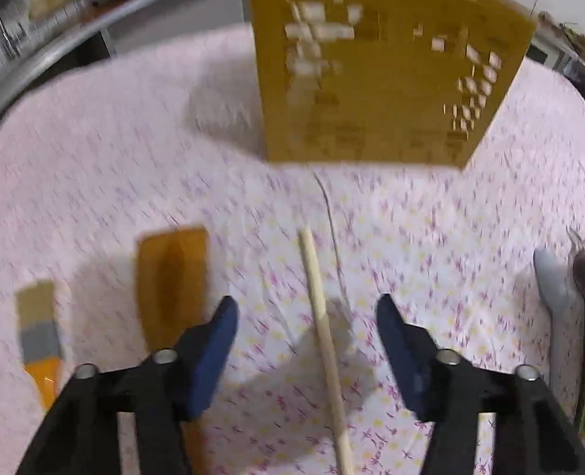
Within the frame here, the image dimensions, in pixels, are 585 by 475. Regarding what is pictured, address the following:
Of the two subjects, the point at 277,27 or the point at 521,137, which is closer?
the point at 277,27

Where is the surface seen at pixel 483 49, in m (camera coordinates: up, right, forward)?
(0.099, 0.100, 0.102)

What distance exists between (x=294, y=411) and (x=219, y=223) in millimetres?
114

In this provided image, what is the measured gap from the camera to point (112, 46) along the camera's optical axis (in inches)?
20.76

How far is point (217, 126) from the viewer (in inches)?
8.15

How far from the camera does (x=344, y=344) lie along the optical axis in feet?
0.452

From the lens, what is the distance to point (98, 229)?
0.168 m

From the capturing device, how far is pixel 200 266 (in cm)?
15.5

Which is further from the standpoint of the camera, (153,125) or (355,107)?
(153,125)

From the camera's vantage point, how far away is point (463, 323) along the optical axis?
0.456 feet

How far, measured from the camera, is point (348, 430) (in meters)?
0.117

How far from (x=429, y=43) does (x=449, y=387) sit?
0.146 m

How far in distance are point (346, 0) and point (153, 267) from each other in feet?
0.555

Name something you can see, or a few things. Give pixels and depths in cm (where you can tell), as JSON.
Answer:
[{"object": "single chopstick", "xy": [329, 362], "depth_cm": 13.2}, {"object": "yellow utensil holder", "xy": [380, 71], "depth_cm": 12.5}, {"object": "orange handle", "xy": [46, 377]}, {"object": "pale blue spoon", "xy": [552, 287]}, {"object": "flowered tablecloth", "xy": [422, 222], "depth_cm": 16.8}, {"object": "brown wooden spatula", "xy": [170, 277], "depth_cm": 15.0}]

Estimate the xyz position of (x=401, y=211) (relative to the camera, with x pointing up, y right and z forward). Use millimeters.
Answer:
(16, 69, 172)

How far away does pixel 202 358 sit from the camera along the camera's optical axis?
8.0cm

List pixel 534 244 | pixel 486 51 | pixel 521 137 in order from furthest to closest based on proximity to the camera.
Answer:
pixel 521 137 → pixel 534 244 → pixel 486 51

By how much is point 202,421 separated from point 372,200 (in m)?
0.163
